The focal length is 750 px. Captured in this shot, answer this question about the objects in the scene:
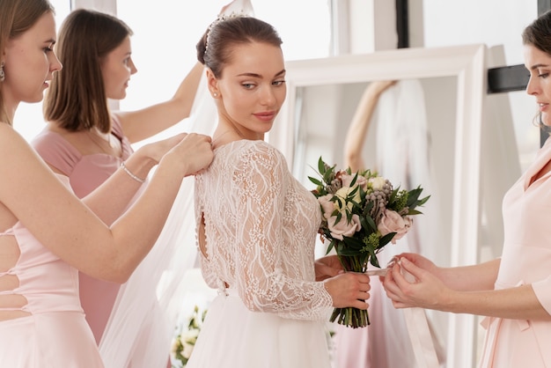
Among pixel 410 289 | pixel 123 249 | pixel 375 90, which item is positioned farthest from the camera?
pixel 375 90

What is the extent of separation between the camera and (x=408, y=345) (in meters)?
3.30

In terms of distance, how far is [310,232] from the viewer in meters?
2.19

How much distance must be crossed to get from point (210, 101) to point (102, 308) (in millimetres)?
976

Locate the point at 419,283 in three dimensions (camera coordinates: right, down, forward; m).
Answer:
(0.42, 0.29, 2.21)

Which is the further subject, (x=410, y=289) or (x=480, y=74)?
(x=480, y=74)

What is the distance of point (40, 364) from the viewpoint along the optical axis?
184 centimetres

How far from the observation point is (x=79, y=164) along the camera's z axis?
3.06 meters

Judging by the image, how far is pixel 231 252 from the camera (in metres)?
2.10

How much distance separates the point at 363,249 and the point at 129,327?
3.42ft

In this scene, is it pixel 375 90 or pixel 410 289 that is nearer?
pixel 410 289

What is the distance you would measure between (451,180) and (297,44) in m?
1.37

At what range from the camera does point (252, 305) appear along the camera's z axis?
6.54ft

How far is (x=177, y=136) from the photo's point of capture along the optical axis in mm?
2256

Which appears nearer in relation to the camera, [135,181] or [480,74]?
[135,181]

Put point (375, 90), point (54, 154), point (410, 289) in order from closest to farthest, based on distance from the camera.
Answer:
1. point (410, 289)
2. point (54, 154)
3. point (375, 90)

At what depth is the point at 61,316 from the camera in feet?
6.27

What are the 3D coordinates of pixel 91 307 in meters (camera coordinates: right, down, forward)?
(-0.76, 0.51, 3.09)

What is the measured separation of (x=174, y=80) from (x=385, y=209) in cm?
199

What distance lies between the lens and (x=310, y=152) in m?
3.58

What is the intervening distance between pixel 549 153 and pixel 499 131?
1326 mm

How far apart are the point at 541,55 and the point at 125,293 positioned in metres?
1.68

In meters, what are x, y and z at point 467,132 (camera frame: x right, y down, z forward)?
(0.85, -0.23, 3.32)
